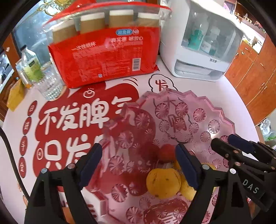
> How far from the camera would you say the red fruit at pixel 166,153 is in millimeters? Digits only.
176
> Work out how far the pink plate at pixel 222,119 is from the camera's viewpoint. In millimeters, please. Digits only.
172
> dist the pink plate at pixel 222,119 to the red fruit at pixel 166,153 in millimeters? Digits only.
143
